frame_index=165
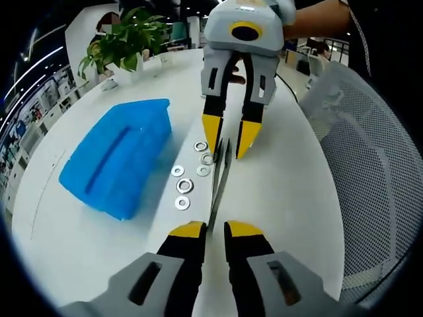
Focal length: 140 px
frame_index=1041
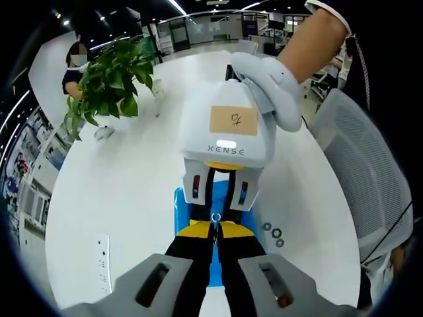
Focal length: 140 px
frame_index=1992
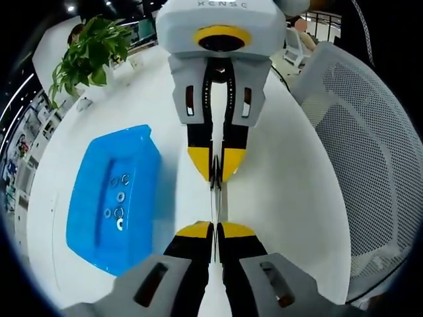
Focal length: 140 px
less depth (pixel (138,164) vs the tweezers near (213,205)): pixel (138,164)
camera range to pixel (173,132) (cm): 22
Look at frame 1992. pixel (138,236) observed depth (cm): 11
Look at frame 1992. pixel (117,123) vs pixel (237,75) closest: pixel (237,75)
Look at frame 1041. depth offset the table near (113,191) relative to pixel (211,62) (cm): -59
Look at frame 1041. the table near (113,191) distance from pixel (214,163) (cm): 36
